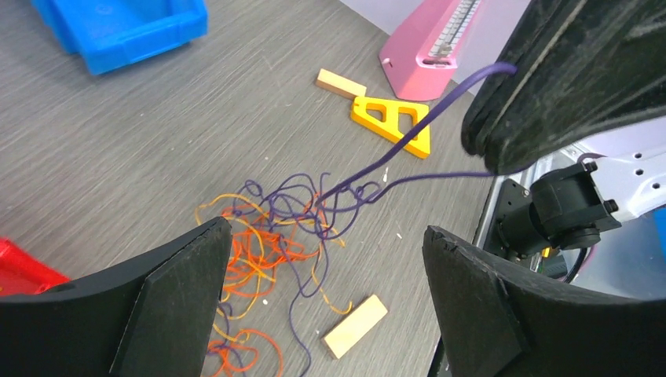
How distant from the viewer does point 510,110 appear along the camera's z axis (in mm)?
75

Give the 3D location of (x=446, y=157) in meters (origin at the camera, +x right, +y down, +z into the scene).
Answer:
(0.178, -0.050, 0.532)

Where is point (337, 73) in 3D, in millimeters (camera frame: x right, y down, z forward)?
(7, -184, 539)

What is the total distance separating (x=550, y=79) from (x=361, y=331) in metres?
0.329

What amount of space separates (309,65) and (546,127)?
0.493 m

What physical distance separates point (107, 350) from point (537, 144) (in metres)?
0.102

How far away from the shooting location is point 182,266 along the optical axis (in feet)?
0.329

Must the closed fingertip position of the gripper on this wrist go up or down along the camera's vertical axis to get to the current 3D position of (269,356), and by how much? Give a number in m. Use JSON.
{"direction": "down", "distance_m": 0.143}

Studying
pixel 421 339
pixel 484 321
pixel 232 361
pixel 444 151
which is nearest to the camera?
pixel 484 321

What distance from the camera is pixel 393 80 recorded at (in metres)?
0.558

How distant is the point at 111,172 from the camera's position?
1.172 ft

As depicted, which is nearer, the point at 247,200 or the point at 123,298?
the point at 123,298

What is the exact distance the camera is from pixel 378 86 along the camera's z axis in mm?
556

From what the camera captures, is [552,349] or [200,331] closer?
[552,349]

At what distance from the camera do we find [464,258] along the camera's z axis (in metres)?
0.102

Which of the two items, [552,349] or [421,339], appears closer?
[552,349]

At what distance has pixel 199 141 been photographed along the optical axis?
0.406 meters

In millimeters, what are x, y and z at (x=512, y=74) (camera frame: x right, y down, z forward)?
(40, -26, 75)

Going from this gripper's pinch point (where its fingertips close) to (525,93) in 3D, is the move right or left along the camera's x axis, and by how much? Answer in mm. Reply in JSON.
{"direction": "right", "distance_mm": 45}

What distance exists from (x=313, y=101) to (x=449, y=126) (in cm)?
23.7

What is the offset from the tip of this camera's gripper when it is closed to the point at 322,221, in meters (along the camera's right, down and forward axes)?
(-0.010, 0.021, 0.260)

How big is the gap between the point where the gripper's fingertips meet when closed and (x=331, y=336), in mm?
230

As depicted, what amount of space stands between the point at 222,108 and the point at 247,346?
286 mm

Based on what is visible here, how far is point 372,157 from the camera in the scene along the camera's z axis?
0.483 meters

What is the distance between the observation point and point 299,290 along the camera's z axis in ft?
1.195

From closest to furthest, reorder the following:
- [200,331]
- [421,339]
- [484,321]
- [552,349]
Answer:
1. [552,349]
2. [484,321]
3. [200,331]
4. [421,339]

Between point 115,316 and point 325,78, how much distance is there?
1.562 feet
